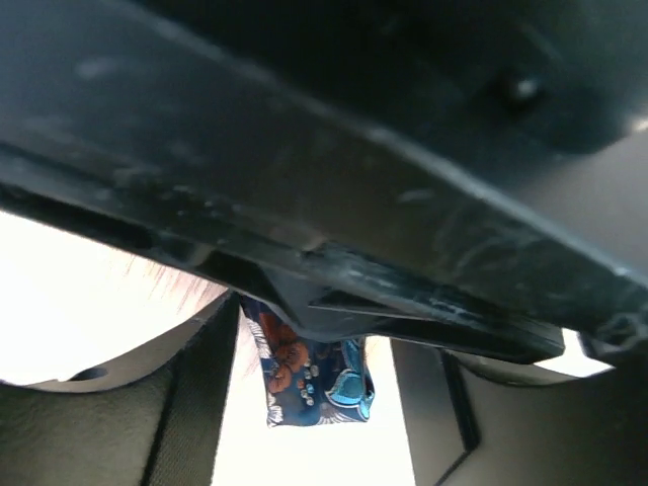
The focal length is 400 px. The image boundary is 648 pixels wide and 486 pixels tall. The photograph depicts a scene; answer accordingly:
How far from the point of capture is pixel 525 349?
6.6 cm

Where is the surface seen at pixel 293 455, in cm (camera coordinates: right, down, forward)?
(-1.4, 9.3, 17.6)

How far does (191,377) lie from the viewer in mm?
81

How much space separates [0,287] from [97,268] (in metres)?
0.039

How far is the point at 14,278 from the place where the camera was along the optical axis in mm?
149

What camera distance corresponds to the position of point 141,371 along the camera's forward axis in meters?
0.071

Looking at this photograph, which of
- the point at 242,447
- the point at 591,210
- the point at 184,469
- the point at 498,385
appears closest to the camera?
the point at 591,210

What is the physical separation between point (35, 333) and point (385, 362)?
0.140 metres

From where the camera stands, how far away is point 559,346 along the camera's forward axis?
0.066 metres

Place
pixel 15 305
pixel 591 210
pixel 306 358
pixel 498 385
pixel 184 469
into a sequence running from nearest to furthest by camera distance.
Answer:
pixel 591 210, pixel 498 385, pixel 184 469, pixel 306 358, pixel 15 305

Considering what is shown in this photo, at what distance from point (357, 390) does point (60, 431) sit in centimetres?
9.9

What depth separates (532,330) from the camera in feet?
0.205

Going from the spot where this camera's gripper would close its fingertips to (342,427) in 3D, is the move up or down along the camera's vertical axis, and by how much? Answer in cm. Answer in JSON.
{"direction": "down", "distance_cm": 6.1}

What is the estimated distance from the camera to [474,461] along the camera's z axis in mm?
68

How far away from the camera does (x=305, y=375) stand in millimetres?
131

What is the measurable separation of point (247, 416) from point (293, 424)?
4.5 cm

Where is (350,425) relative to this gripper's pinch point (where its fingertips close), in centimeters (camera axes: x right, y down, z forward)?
(1.5, 6.0, 2.2)

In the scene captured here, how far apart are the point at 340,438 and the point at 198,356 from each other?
111 mm

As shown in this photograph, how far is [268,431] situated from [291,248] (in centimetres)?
15.3

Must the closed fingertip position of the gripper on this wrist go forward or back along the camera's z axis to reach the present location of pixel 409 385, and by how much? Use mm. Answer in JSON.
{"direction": "back", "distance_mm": 46}

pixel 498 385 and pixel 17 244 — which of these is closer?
pixel 498 385

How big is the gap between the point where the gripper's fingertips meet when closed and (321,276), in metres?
0.104

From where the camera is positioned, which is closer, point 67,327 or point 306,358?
point 306,358

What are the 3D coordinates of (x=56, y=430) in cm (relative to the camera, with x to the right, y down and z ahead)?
(-3.0, 2.1, 4.4)

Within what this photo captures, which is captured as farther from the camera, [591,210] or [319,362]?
[319,362]

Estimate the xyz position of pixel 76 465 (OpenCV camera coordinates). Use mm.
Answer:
(-30, 27, 48)

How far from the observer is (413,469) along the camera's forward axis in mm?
100
